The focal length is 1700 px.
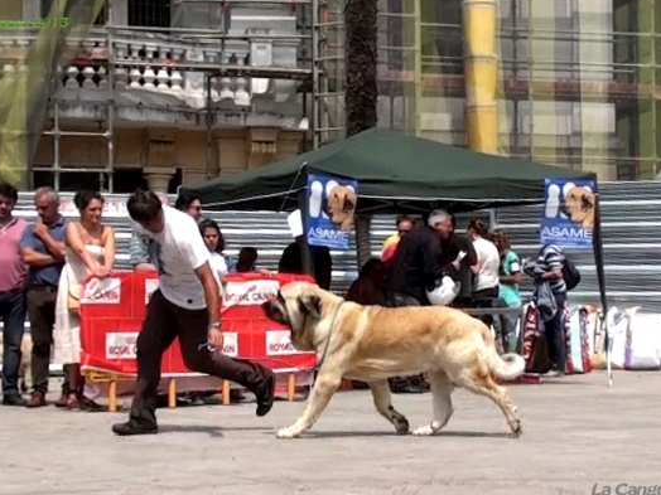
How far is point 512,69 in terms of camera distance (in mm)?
26294

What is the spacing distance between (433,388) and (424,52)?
14773 mm

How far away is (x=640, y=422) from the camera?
12.9 m

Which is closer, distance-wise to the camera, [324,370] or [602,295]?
[324,370]

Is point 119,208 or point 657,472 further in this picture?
point 119,208

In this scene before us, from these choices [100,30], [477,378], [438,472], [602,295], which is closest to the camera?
[438,472]

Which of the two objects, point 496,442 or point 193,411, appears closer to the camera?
point 496,442

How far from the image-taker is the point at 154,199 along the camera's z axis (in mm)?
11170

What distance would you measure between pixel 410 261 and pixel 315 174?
4.13 feet

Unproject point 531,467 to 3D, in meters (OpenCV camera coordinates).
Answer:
(1.17, 1.28, 9.90)

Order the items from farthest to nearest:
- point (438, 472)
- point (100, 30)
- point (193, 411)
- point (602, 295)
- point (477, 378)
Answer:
1. point (100, 30)
2. point (602, 295)
3. point (193, 411)
4. point (477, 378)
5. point (438, 472)

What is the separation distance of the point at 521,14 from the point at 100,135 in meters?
6.90

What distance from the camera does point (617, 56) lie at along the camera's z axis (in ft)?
88.0

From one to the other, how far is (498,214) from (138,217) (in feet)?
37.6

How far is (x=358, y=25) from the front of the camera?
796 inches

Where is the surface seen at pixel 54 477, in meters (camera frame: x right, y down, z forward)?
(-1.56, 1.30, 9.62)

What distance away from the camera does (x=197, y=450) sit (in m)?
10.8

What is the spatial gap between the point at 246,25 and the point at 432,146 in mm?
9900

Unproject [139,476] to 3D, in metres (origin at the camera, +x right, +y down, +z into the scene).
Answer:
(-1.07, 1.29, 9.55)

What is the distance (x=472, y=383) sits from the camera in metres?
11.6

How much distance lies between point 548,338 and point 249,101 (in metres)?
8.72

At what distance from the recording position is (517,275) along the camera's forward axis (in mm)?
19740

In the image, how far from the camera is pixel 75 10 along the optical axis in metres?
23.5
